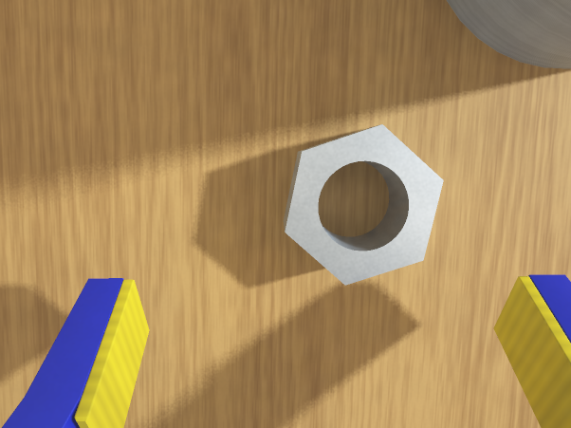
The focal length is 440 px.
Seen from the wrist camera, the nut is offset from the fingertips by 0.02 metres to the right.
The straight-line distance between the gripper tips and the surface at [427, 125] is 0.05 metres.
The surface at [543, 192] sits 0.07 metres from the gripper's fingertips.
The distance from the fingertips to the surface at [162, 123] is 0.06 metres.
